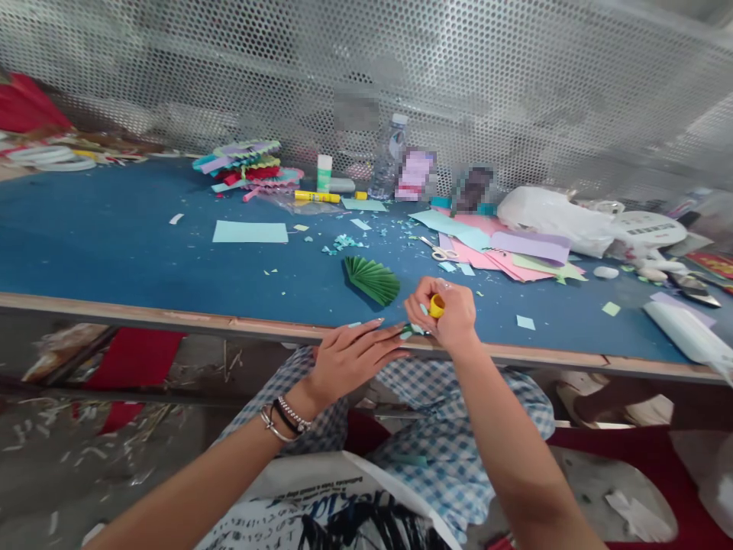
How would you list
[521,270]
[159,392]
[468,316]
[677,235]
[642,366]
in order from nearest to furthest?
[468,316] < [642,366] < [521,270] < [677,235] < [159,392]

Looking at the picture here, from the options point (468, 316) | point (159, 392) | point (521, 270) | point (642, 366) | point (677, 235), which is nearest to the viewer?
point (468, 316)

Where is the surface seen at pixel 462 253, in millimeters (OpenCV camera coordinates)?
(198, -59, 480)

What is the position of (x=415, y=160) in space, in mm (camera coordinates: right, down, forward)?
(126, -386, 600)

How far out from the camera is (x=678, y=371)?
1.087 ft

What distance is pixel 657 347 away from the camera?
35.4 centimetres

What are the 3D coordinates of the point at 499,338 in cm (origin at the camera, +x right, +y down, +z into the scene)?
(18.1, 11.5, 31.1)

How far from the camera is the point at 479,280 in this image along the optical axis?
41.6 cm

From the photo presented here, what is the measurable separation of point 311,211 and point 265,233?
5.46 inches

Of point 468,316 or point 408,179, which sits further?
point 408,179

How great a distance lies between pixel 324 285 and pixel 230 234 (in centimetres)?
20.2

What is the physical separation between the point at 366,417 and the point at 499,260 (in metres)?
0.892

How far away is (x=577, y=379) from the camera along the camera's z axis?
128.4cm

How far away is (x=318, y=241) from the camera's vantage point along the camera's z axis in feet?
1.415

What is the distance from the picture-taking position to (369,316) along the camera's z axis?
30.7cm

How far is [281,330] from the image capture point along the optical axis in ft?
0.924

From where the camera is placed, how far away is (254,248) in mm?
388

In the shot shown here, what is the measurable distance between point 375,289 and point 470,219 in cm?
45.6

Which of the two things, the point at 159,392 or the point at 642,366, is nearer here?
the point at 642,366

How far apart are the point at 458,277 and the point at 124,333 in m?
1.416

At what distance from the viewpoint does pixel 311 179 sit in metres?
0.692

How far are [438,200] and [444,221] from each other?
0.576 feet
